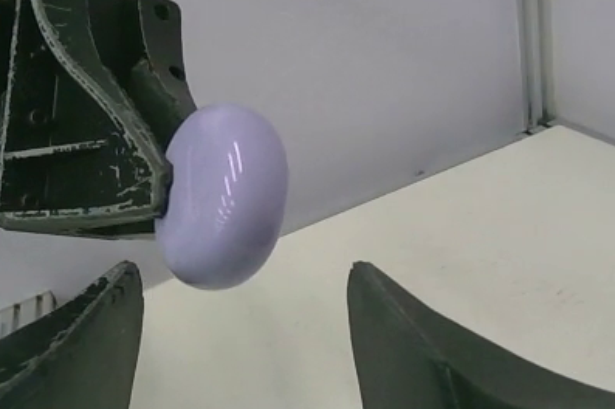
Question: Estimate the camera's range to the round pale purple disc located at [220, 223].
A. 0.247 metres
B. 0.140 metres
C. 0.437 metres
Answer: B. 0.140 metres

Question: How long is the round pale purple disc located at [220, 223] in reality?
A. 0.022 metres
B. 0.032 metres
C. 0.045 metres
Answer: C. 0.045 metres

